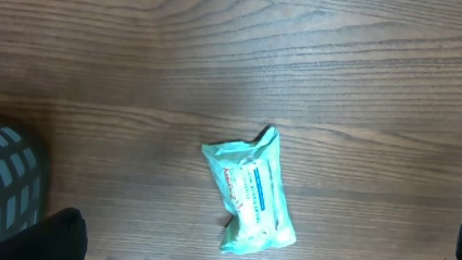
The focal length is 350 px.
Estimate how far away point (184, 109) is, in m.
0.36
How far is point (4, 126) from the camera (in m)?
0.31
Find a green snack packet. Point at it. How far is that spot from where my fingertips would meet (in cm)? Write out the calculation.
Where the fingertips would meet: at (264, 229), depth ≈ 9.5 cm
Green snack packet: at (245, 162), depth ≈ 35.0 cm
Forward = object depth - fingertip depth = 35.0 - 9.5 = 25.5 cm
Right of the fingertips ≈ -2.1 cm
Down from the fingertips ≈ 2.4 cm
Straight-line distance = √(forward² + right² + down²) = √(25.5² + (-2.1)² + 2.4²) = 25.7 cm
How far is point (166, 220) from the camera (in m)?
0.38
